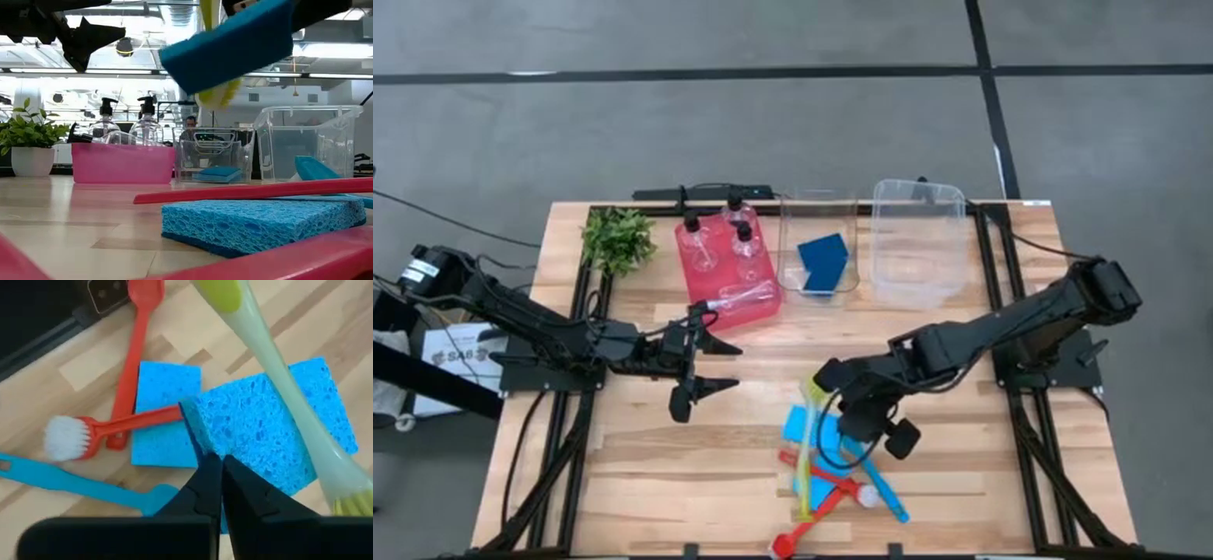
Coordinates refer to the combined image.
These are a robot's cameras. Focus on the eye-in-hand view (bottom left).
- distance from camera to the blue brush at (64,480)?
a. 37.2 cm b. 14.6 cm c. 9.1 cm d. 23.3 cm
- d
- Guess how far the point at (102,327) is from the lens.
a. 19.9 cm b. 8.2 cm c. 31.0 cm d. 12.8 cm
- c
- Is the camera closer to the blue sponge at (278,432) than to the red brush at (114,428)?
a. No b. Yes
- b
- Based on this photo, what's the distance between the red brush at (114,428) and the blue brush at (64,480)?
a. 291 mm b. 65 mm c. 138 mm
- b
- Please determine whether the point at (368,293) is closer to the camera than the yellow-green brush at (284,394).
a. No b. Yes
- a
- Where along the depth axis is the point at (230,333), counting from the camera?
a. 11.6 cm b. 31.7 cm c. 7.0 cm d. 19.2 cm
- b
